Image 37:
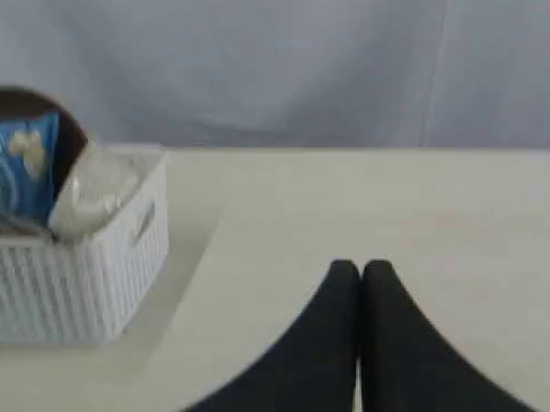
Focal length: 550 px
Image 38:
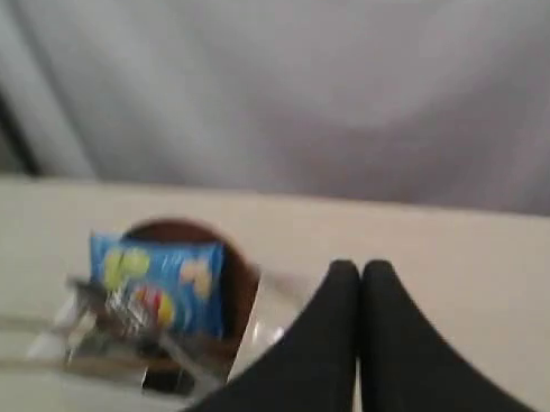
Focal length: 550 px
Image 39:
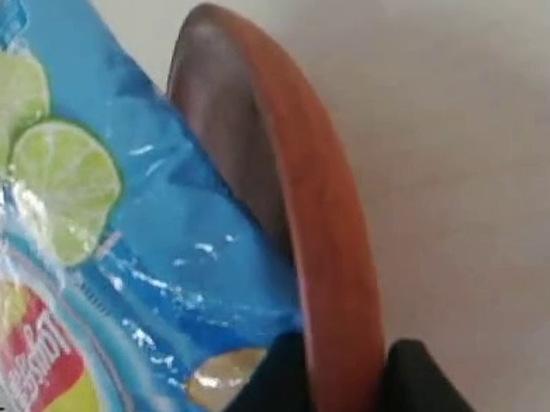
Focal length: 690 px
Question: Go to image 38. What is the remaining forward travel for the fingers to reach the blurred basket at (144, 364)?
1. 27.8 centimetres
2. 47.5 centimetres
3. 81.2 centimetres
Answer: 1. 27.8 centimetres

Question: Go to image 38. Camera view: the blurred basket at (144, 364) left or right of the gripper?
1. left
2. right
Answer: 1. left

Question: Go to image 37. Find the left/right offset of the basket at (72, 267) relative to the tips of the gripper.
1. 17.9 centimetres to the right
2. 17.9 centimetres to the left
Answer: 2. 17.9 centimetres to the left

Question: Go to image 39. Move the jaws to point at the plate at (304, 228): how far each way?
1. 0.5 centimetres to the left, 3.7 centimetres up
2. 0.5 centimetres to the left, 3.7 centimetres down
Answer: 1. 0.5 centimetres to the left, 3.7 centimetres up

